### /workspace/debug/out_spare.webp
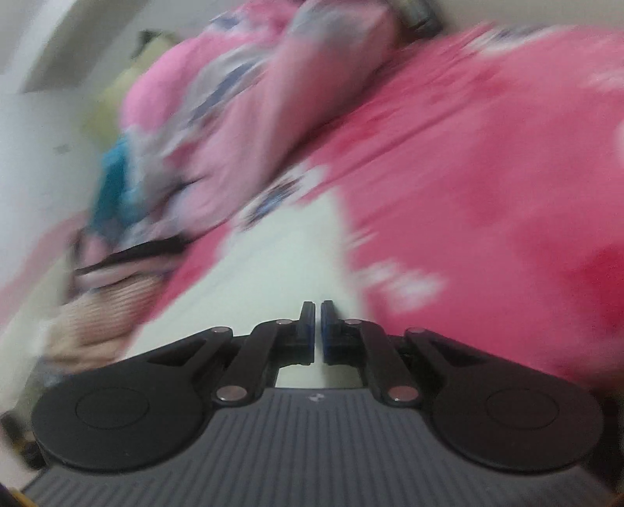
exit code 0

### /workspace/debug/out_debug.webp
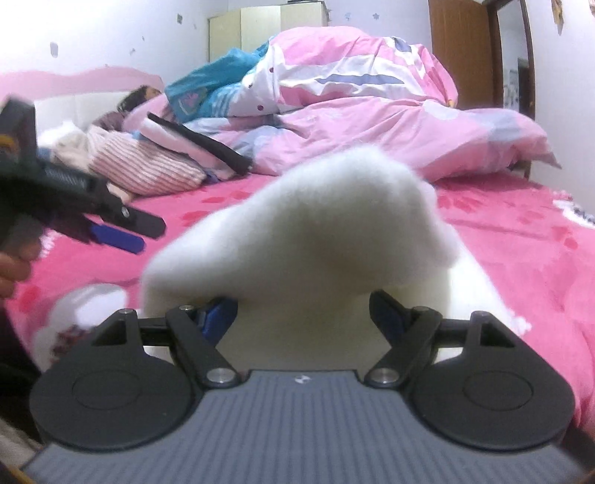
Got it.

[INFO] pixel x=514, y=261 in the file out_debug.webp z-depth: 10.2 inches.
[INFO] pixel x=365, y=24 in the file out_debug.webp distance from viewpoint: 85.5 inches.
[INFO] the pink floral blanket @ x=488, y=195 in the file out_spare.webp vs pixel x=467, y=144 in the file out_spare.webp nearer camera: The pink floral blanket @ x=488, y=195 in the file out_spare.webp.
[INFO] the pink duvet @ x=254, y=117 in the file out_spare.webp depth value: 22.7 inches.
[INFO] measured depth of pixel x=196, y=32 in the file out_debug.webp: 77.2 inches.
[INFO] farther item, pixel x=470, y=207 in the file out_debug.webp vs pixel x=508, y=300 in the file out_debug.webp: Pixel x=470, y=207 in the file out_debug.webp.
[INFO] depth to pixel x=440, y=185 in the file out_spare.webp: 8.4 inches.
